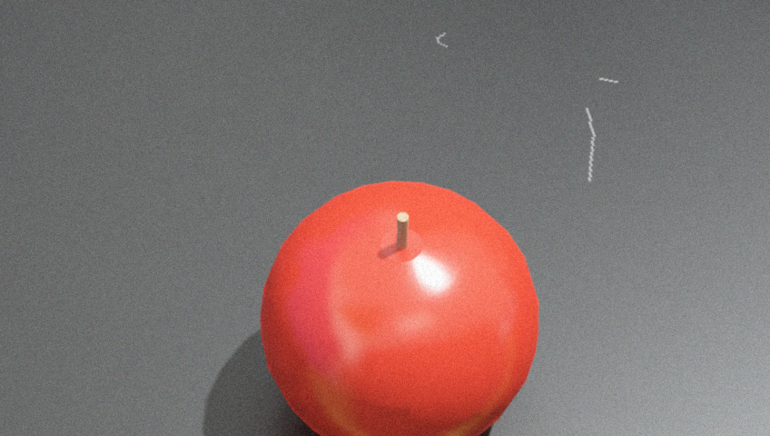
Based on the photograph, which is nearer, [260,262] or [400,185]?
[400,185]

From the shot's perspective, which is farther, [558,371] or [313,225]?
[558,371]

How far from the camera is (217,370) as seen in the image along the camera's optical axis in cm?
47.1

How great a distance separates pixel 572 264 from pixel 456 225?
72 mm

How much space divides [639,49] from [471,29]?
0.047 metres

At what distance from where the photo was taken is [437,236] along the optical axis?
42.3cm

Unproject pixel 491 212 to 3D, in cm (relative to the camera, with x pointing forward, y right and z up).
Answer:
(50.1, 2.8, 0.2)

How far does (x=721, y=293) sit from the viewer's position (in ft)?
1.594

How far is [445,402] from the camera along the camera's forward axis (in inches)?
16.50

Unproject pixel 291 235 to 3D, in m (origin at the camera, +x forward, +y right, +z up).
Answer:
(0.439, -0.021, -0.004)

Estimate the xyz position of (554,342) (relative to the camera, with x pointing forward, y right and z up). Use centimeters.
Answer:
(47.7, 4.2, -3.1)

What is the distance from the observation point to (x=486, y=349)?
419mm

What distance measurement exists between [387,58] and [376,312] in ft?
0.439

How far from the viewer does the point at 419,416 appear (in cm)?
42.0

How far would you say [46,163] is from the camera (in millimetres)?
508

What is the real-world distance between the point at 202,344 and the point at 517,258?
8.8 cm

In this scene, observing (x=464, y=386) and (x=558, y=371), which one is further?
(x=558, y=371)

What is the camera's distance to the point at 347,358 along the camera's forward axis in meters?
0.416

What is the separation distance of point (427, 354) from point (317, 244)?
1.41 inches

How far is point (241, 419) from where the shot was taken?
463 millimetres

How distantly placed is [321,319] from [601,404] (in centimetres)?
8.5
